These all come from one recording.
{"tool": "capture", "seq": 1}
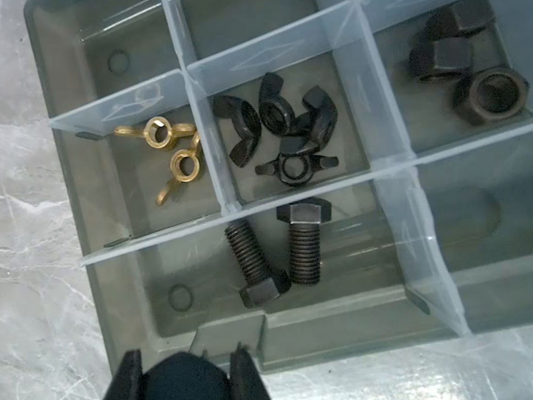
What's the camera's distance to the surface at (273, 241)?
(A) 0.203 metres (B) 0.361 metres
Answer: A
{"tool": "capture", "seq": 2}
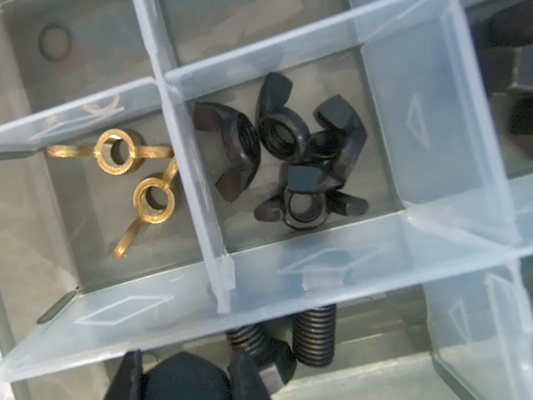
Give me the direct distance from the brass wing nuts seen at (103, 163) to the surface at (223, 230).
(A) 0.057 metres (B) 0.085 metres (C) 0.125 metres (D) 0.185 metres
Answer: A
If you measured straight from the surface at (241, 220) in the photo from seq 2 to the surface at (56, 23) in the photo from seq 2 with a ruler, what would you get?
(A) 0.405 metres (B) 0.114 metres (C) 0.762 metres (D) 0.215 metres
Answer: B
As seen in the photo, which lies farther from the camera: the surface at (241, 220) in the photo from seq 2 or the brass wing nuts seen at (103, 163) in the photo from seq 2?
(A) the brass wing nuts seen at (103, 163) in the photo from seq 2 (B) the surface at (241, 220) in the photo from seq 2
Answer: B
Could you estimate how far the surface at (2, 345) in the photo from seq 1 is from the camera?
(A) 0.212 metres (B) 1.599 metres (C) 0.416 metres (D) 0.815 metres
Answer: A
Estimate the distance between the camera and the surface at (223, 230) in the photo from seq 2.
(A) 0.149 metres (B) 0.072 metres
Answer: A
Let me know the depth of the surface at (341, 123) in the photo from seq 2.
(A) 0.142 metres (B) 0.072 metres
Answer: A
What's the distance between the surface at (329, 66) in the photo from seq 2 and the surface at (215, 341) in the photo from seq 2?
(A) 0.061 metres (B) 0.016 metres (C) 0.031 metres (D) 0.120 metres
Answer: D
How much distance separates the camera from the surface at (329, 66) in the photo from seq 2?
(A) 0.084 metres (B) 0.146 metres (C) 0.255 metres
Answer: B
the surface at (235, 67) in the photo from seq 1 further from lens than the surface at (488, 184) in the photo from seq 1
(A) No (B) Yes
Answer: A
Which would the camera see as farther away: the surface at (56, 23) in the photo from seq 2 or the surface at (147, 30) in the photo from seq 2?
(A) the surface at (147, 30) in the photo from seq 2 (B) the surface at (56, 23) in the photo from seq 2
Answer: B
